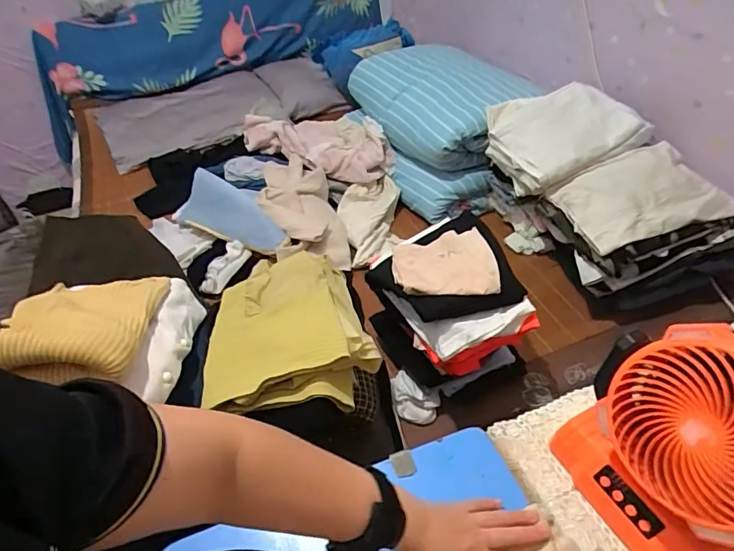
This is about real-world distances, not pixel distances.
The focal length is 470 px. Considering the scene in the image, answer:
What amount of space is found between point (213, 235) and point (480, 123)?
80.0cm

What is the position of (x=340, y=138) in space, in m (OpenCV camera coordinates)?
(-0.094, -0.473, 1.632)

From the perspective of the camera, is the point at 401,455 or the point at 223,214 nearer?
the point at 401,455

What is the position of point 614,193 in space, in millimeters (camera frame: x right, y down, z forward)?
(531, -177, 1048)

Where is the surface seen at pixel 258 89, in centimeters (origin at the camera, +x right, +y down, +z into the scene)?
(-49.9, -85.5, 214.2)

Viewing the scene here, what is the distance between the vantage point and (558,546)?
1.601 feet

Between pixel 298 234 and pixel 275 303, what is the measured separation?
58.4 centimetres

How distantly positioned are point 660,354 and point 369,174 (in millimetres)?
1148

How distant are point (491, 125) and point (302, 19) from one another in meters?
1.380

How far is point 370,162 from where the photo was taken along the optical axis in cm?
148.6

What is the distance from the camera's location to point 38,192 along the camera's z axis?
7.223 ft

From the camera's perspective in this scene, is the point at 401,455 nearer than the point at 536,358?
Yes

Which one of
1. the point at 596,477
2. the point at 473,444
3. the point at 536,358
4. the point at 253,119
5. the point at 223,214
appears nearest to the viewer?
the point at 596,477

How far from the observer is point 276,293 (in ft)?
2.395

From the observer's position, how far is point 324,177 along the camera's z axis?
1413mm

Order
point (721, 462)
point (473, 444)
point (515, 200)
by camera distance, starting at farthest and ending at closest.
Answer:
point (515, 200), point (473, 444), point (721, 462)

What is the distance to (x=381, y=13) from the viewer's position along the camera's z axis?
230.3cm

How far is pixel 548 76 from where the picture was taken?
1.540 m

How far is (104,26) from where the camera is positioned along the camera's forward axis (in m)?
1.815

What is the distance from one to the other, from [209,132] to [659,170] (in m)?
1.586

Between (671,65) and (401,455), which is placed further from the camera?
(671,65)

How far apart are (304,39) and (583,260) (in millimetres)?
1682

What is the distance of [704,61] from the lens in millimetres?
1095
